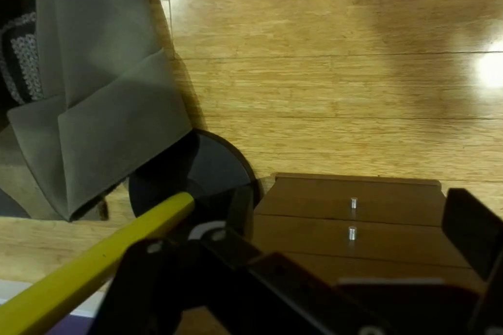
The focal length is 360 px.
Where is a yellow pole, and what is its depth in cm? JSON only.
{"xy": [98, 257], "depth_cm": 56.7}
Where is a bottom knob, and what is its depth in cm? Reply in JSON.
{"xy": [354, 202], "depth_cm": 63.9}
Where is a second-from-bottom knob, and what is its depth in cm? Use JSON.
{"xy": [352, 233], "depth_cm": 52.1}
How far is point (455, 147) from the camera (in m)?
0.775
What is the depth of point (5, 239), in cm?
111.8
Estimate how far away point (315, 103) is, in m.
0.815
